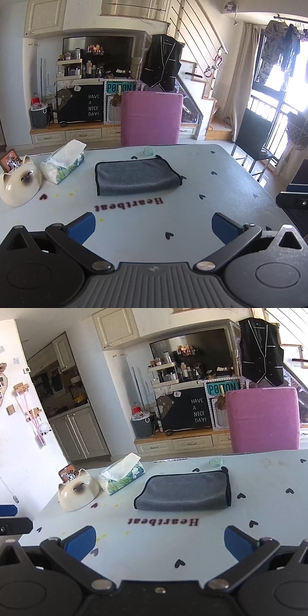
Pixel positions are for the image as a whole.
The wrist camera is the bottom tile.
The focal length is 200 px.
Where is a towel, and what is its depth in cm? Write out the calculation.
Pixel: (184, 490)
Edge pixels: (134, 499), (230, 486)
Apparent size = √((230 − 134)² + (499 − 486)²) = 97 px
True size ≈ 29.8 cm
Depth = focal length × true size / apparent size = 200 × 29.8 / 97 = 61.4 cm
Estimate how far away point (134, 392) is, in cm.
251.5
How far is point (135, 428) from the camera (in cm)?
248.7
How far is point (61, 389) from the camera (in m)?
2.78
